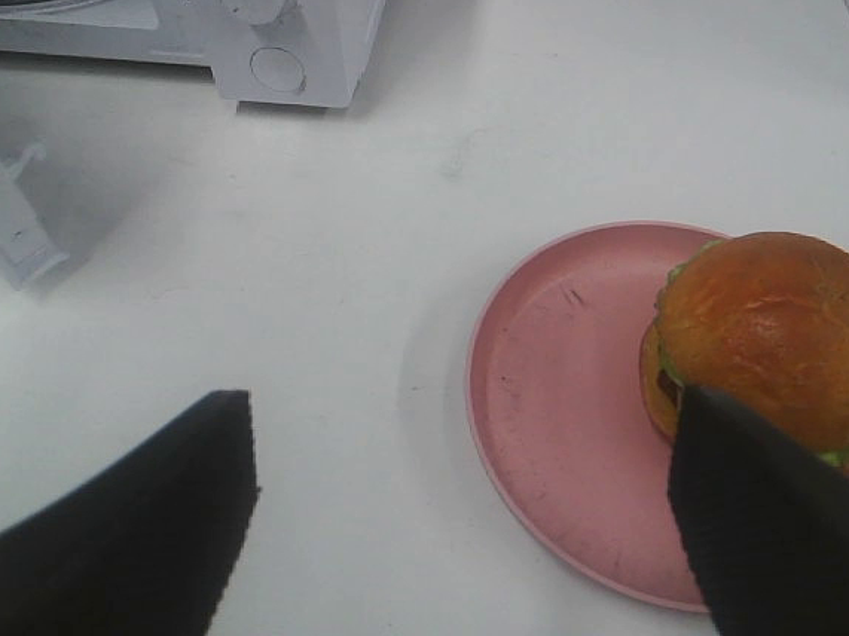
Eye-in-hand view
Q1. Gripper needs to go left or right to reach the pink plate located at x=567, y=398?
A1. right

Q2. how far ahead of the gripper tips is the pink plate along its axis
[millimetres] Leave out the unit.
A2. 235

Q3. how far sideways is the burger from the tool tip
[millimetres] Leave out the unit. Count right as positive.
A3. 119

